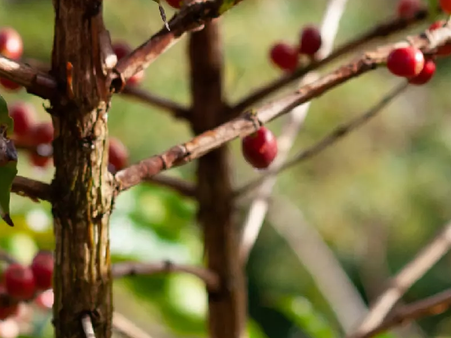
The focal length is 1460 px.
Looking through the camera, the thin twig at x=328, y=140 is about 62 centimeters away.
